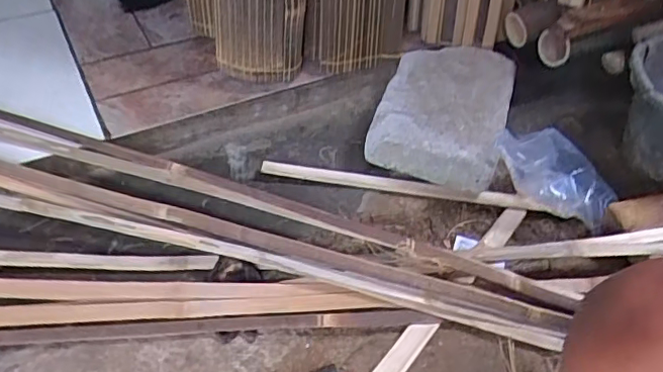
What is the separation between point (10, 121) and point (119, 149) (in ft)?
0.584

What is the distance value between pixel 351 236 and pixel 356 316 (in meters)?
0.117

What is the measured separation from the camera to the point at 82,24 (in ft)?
3.490

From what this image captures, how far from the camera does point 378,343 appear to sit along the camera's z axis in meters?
0.711

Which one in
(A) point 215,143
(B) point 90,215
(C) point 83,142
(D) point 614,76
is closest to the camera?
(B) point 90,215

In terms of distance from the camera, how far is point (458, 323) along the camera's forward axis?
0.723m

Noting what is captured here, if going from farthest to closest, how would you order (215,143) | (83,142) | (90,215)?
(215,143), (83,142), (90,215)

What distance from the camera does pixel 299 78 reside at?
968 millimetres

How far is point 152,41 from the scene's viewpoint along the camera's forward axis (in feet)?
3.394

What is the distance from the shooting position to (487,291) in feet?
2.377

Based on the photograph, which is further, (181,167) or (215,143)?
(215,143)

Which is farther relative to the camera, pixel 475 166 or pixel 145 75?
pixel 145 75

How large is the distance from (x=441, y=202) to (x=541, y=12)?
38.7 cm

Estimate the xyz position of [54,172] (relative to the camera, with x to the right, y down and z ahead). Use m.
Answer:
(-0.392, -0.019, 0.804)

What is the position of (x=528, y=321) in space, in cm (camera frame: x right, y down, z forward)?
(24.6, 17.0, 71.3)

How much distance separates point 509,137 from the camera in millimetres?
813

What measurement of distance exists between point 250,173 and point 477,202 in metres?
0.359

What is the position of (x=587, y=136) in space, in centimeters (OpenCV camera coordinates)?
(45.9, -8.8, 102.1)

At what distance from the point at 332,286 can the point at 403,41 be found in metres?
0.520

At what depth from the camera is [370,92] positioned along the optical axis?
40.57 inches

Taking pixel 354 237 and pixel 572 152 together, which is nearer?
pixel 354 237

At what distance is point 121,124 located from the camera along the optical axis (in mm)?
859

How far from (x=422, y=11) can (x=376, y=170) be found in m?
0.328
